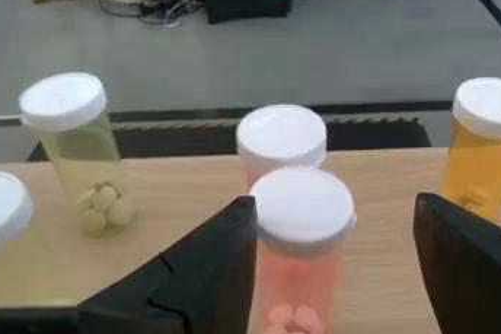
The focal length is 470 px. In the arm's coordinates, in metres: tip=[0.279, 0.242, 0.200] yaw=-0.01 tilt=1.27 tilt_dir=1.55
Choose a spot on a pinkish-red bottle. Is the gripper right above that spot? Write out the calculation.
Pinkish-red bottle: at (299, 261)
Where the gripper would land: (332, 243)
Error right in the image ≈ -0.008 m
Error up in the image ≈ -0.002 m
Image right, in the arm's axes = (cos(yaw), sin(yaw)) = (cos(-0.01), sin(-0.01)) = (1.000, -0.010)
Image up, in the arm's axes = (-sin(yaw), cos(yaw)) = (0.010, 1.000)
Move = error right × image right + error up × image up = -0.008 × (1.000, -0.010) + (-0.002) × (0.010, 1.000) = (-0.008, -0.002) m
New position = tip + move = (0.279, 0.242) + (-0.008, -0.002) = (0.271, 0.240) m
Distance to move = √((-0.008)² + (-0.002)²) = 0.008 m
Lined up (within 0.02 m)? 0.008 < 0.02, so yes
